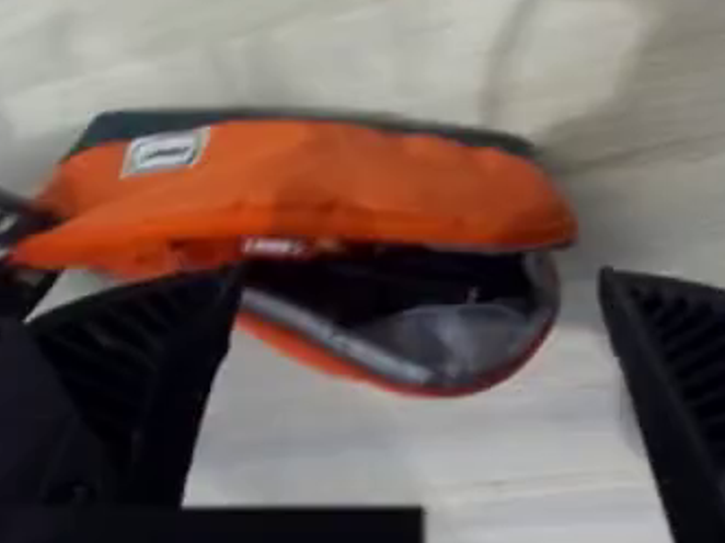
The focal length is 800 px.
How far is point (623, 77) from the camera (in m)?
0.335
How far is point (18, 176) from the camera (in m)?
0.404
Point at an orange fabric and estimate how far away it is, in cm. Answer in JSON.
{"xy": [307, 180], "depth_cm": 28.0}
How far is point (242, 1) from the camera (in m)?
0.363
